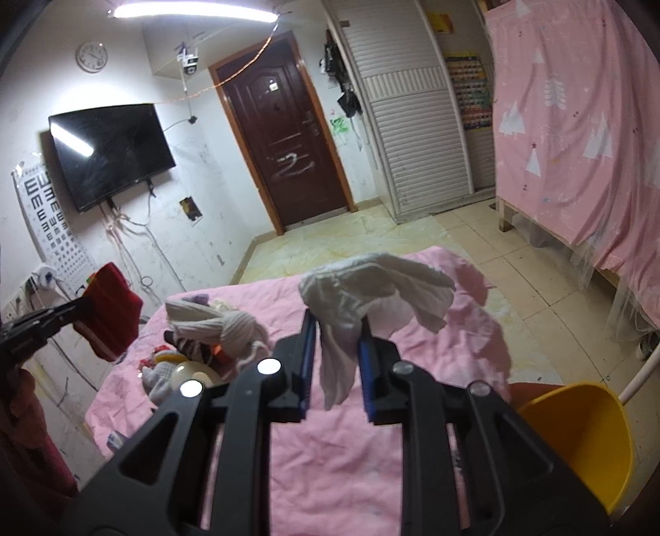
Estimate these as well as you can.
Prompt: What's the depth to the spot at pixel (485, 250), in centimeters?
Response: 144.3 cm

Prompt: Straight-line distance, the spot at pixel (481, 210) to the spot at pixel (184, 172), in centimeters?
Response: 249.0 cm

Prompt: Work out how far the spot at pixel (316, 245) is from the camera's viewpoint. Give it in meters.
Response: 2.289 m

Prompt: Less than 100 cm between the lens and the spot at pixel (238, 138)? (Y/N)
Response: N

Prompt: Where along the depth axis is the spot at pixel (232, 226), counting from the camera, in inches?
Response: 93.9 in

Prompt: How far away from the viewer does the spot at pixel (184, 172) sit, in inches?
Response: 68.1 in

